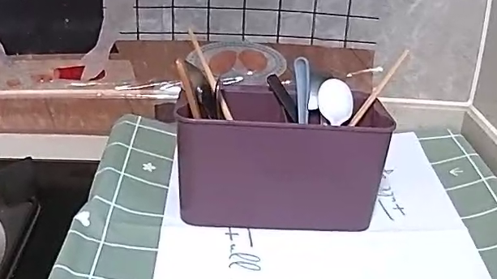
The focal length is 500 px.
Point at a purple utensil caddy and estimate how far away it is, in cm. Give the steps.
Location: (254, 170)
Edge pixels: (178, 154), (384, 161)
Apparent size = sqrt((384 - 178)**2 + (161 - 154)**2) = 206 px
Real size ~ 18.1 cm
Depth = focal length * real size / apparent size = 500 * 18.1 / 206 = 43.9 cm
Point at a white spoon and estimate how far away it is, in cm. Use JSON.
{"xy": [336, 97], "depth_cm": 44.8}
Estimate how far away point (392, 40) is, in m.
0.56
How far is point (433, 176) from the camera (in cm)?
51.9
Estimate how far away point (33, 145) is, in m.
0.60
